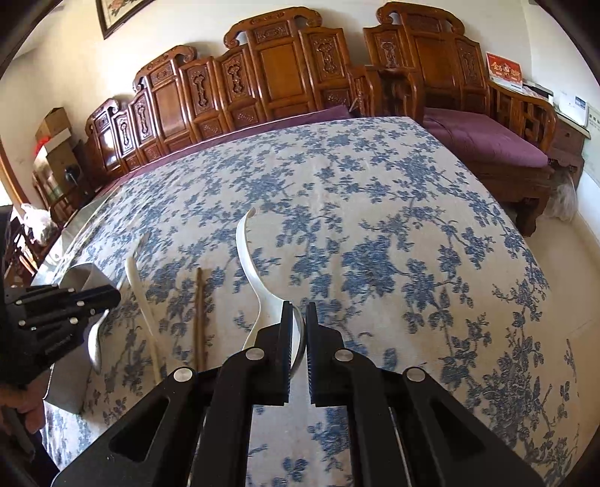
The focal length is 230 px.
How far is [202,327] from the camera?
188 mm

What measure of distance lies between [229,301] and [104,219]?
1.800ft

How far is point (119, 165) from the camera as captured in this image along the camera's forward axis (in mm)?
1258

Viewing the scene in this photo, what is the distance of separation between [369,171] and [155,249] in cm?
32.9

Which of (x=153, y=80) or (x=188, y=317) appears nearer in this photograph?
(x=188, y=317)

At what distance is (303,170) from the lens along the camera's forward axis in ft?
1.120

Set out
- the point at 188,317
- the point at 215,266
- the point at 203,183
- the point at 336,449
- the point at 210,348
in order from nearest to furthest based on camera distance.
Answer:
the point at 336,449
the point at 210,348
the point at 188,317
the point at 215,266
the point at 203,183

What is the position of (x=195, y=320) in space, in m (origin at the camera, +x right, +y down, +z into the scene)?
(-0.097, 0.063, 0.196)

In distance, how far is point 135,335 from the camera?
19.4cm

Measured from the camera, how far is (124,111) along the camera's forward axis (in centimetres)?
102.7

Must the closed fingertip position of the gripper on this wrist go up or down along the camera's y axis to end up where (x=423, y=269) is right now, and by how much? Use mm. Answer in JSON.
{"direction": "up", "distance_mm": 22}

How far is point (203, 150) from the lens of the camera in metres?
0.563

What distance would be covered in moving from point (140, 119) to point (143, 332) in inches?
61.86

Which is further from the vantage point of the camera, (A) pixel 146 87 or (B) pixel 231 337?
(A) pixel 146 87

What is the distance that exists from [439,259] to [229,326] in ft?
0.644

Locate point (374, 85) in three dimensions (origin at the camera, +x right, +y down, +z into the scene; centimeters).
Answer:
(20.3, -44.5, 47.1)

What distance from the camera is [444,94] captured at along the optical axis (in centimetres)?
80.1

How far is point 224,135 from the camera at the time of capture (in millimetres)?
1061

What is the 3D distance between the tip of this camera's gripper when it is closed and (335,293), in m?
0.064

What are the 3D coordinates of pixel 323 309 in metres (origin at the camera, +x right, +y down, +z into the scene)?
(0.019, 0.045, 0.178)

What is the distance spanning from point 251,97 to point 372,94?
2.492 ft

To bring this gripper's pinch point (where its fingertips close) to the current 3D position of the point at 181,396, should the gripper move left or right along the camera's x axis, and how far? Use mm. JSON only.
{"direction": "left", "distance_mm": 36}

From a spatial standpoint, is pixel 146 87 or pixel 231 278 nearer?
pixel 231 278

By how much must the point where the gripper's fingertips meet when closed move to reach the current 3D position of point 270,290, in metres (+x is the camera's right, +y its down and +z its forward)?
(-0.026, -0.004, 0.068)

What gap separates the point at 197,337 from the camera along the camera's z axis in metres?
0.182

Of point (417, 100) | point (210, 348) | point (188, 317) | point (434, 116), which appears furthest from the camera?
point (434, 116)

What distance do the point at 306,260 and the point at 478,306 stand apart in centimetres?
16.3
